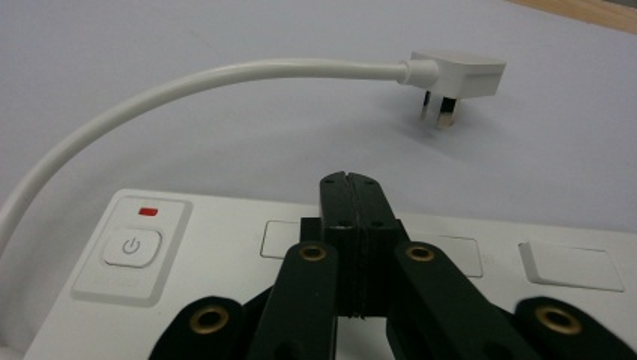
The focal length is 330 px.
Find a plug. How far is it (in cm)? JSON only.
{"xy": [469, 72], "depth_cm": 14.6}
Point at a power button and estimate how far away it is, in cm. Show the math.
Pixel: (134, 243)
Edges: (106, 246), (157, 250)
Apparent size = sqrt((157 - 106)^2 + (250 - 246)^2) = 51 px
Real size: about 1.7 cm
Distance from the camera = focal length * real size / apparent size = 330 * 1.7 / 51 = 11.0 cm
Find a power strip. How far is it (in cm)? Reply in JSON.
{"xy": [182, 248], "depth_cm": 11.0}
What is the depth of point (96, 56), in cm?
21.5
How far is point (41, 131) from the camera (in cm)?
17.5
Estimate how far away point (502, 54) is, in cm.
21.7
